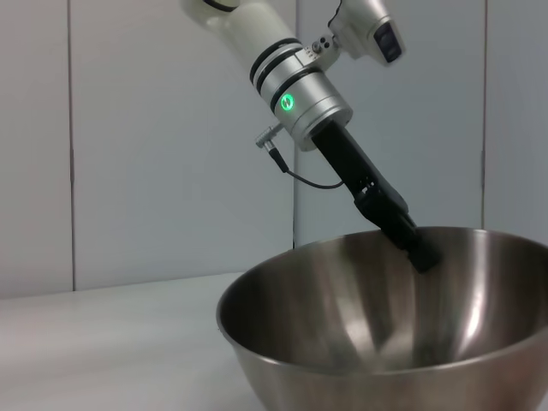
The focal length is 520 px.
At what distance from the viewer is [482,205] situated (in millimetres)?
705

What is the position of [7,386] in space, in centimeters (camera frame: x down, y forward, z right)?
(14.6, 42.3, -22.1)

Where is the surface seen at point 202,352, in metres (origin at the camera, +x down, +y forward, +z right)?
(0.143, 0.510, -0.076)

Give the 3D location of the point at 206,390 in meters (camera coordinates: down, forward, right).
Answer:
(0.147, 0.419, -0.059)

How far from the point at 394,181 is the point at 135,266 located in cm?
44.7

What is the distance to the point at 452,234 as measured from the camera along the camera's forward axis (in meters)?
0.426

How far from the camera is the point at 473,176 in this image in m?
0.713

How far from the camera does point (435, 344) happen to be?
41.6 centimetres

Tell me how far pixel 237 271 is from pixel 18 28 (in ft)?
1.729

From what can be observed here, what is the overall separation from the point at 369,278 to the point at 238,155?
0.548 meters

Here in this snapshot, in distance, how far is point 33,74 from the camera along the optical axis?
2.521 feet

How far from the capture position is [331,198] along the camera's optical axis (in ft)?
3.129

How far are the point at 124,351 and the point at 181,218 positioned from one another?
1.344 ft

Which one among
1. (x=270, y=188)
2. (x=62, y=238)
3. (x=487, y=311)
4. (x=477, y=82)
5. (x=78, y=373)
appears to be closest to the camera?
(x=487, y=311)

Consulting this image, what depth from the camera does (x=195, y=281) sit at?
2.894ft

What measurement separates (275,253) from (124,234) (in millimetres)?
297

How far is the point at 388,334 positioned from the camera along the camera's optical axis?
17.23 inches

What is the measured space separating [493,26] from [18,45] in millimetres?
659

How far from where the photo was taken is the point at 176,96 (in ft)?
2.913

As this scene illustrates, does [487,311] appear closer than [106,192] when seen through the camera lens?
Yes

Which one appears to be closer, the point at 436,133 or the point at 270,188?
the point at 436,133

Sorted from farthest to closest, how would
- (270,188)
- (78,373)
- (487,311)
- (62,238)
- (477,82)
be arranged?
1. (270,188)
2. (62,238)
3. (477,82)
4. (78,373)
5. (487,311)

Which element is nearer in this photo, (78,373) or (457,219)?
(78,373)
